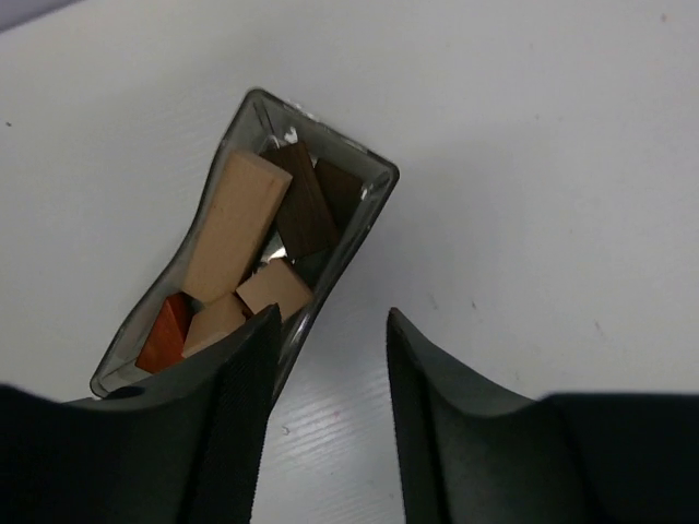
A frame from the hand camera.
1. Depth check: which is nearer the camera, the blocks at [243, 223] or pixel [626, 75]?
the blocks at [243, 223]
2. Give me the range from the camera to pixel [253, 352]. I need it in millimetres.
109 mm
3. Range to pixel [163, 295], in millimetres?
242 mm
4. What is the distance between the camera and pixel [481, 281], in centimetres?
27.3 cm
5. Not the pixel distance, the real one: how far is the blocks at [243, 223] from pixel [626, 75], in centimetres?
26.1 cm
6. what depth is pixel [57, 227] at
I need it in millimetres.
253 mm
